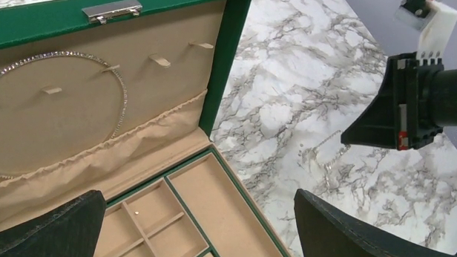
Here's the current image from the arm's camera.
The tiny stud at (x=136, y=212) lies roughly 18.3 cm from the fingertips.
